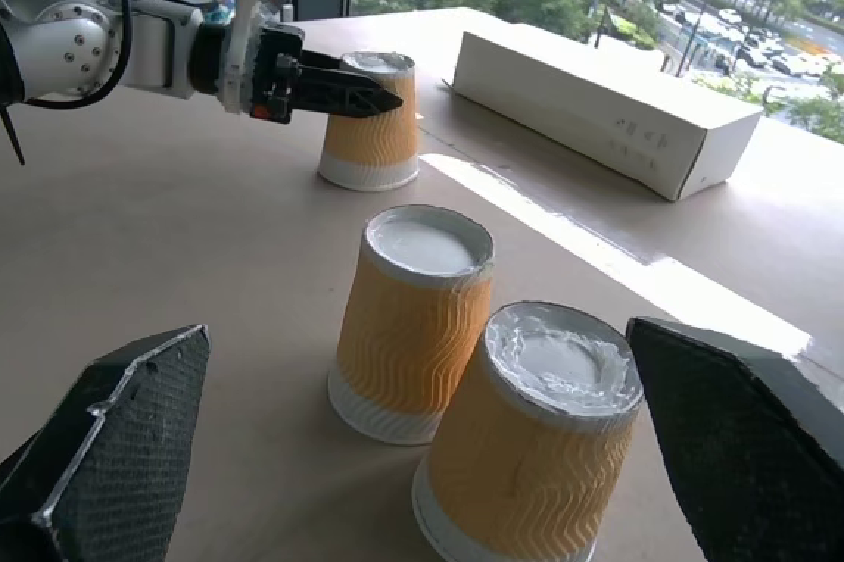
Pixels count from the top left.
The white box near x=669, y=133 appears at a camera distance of 448 millimeters.
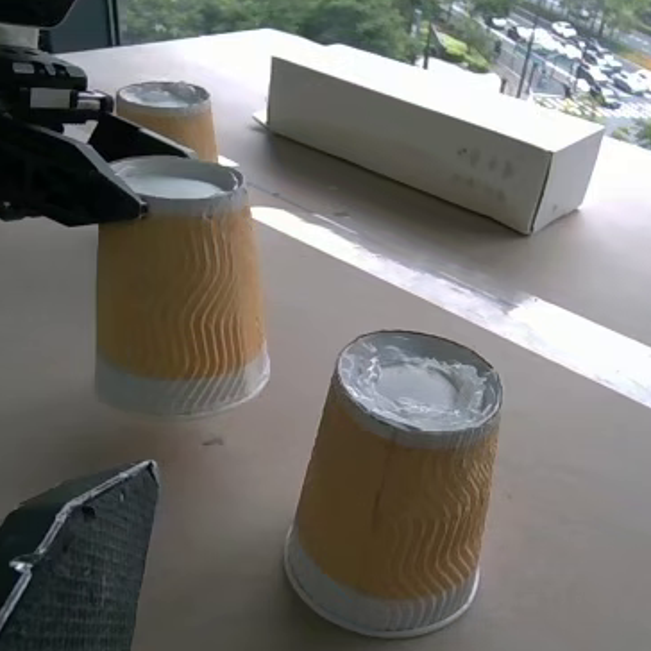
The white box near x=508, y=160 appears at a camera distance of 501 millimeters.
